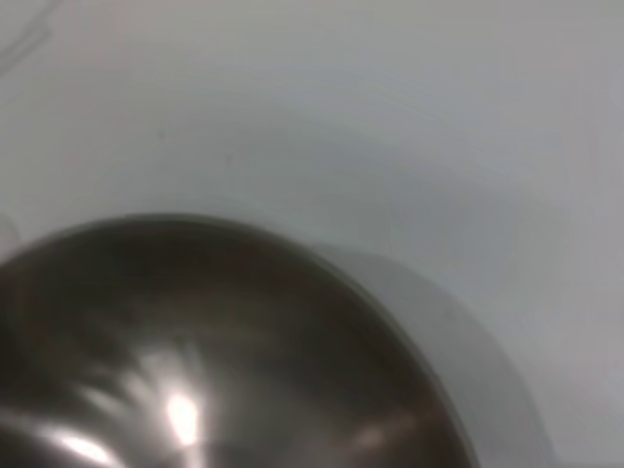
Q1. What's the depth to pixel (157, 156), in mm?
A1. 335 millimetres

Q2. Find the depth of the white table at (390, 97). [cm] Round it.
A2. 33 centimetres

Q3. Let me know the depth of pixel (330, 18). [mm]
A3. 357 millimetres

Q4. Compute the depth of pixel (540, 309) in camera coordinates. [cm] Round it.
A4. 28 centimetres

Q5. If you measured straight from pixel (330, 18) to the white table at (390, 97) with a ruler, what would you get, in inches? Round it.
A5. 3 inches

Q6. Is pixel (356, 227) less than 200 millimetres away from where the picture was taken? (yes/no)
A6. no

